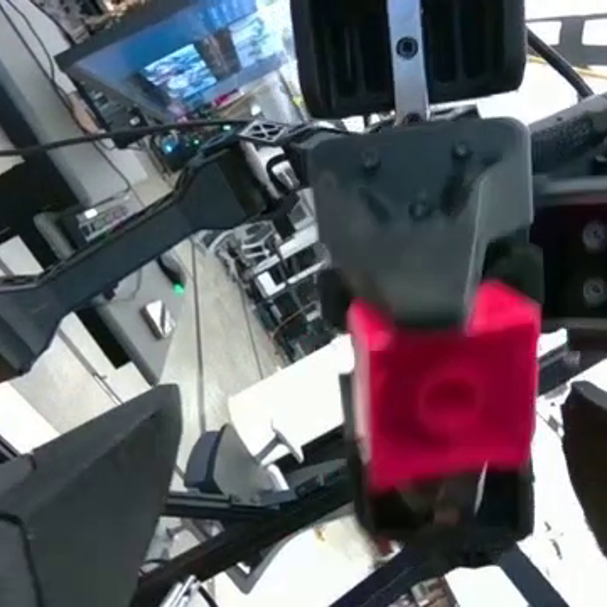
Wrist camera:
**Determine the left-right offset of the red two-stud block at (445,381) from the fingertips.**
right: 13 mm

